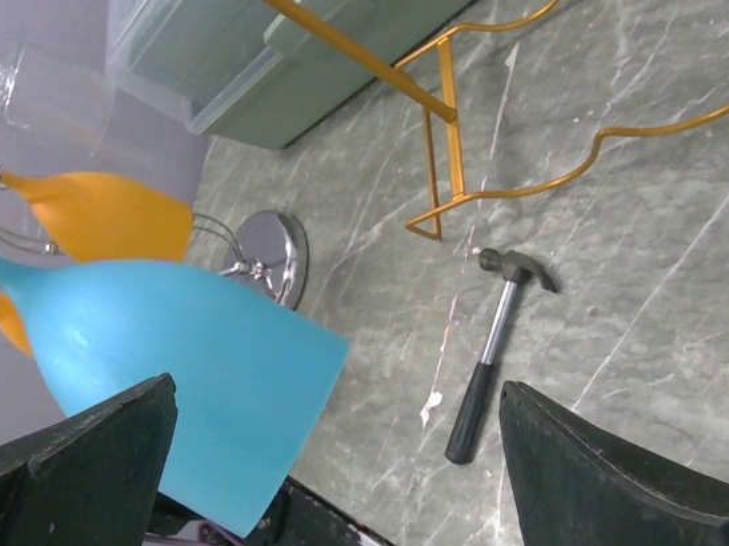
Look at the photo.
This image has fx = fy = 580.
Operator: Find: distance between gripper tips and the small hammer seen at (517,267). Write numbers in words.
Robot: thirty-one centimetres
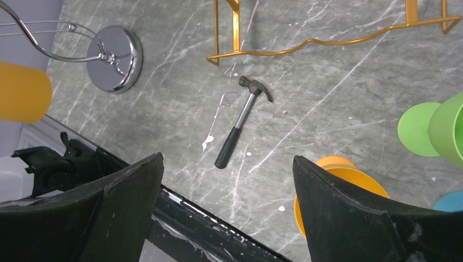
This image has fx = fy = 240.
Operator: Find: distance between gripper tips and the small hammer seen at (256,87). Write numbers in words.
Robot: twenty-six centimetres
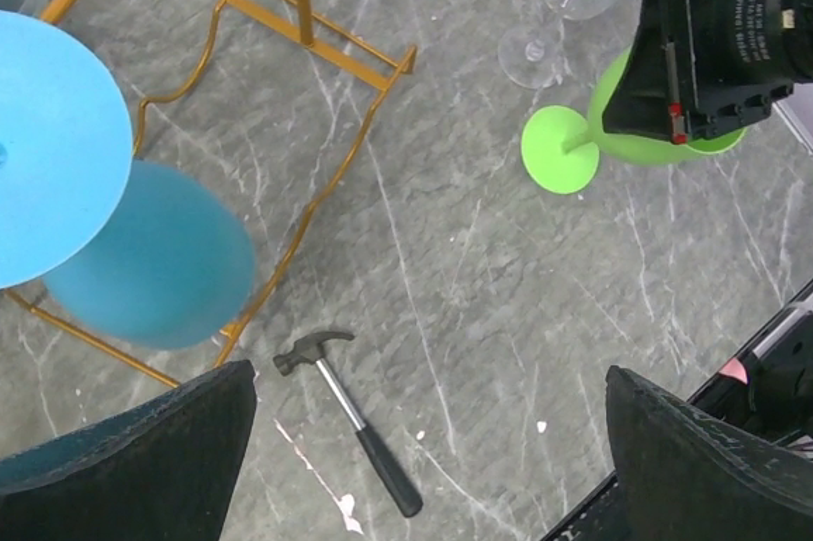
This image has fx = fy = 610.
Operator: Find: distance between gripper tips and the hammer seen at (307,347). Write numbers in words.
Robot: thirty-five centimetres
